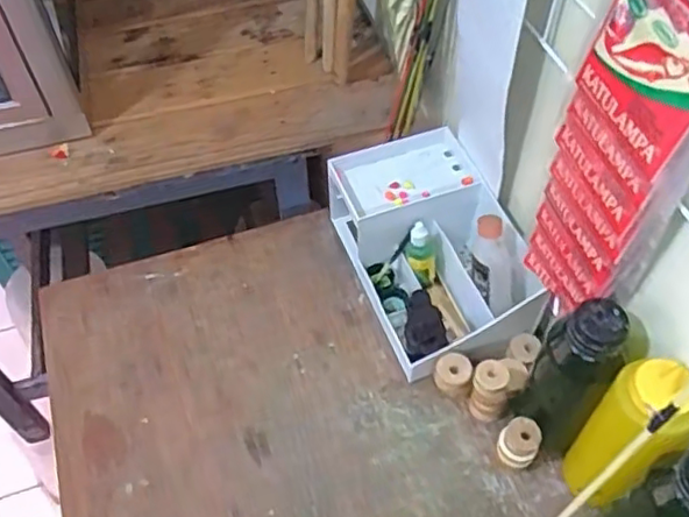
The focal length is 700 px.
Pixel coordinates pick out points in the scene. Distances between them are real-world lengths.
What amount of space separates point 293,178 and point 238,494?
0.39 m

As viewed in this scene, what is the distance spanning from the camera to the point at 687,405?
19.15 inches

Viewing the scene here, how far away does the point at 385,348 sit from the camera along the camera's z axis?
0.72 m

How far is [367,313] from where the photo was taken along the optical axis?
0.75 metres

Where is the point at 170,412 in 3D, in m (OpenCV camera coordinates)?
(-0.169, 0.150, 0.678)

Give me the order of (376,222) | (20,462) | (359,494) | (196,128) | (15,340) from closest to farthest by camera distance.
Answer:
(359,494) < (376,222) < (196,128) < (20,462) < (15,340)

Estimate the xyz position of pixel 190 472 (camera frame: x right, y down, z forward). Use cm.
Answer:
(-14.3, 19.8, 64.8)

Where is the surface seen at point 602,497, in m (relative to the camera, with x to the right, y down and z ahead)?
(0.218, 0.202, 0.596)

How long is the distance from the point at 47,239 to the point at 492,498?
1.13 metres

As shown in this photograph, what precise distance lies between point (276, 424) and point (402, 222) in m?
0.24

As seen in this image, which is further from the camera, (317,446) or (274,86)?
(274,86)

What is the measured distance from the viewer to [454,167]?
0.76 metres

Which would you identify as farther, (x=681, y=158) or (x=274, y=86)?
(x=274, y=86)

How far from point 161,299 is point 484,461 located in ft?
1.25

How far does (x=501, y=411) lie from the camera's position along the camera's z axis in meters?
0.67

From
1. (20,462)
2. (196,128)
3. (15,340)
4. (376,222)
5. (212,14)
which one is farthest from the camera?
(15,340)

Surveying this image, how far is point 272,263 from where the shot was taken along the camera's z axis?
0.78 meters

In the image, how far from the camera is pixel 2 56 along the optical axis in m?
0.74

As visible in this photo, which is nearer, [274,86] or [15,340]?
[274,86]

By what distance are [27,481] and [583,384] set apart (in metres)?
1.17

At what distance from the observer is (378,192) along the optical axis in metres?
0.75

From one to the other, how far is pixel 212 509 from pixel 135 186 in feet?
1.15

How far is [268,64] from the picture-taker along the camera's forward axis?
851mm
